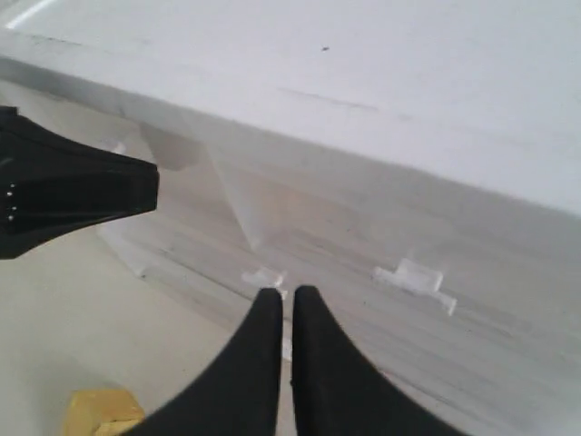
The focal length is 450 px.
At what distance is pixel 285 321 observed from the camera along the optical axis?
0.100m

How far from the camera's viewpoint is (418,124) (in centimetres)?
13.2

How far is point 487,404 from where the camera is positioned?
22.1 cm

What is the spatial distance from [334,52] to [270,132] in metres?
0.044

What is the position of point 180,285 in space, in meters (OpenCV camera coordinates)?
(-0.095, 0.075, 0.391)

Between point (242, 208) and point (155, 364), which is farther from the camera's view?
point (155, 364)

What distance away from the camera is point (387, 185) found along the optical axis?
13.0 cm

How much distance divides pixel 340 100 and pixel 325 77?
15 mm

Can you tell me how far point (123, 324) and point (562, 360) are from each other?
0.345m

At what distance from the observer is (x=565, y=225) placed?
0.105 m

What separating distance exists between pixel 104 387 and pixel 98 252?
151 mm

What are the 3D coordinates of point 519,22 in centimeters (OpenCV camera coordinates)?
(7.9, -6.0, 15.4)

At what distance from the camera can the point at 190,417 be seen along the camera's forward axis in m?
0.063

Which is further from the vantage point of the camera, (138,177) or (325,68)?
(138,177)

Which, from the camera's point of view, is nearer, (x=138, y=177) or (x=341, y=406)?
(x=341, y=406)

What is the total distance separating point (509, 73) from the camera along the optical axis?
0.455 ft

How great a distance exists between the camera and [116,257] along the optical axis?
1.501ft
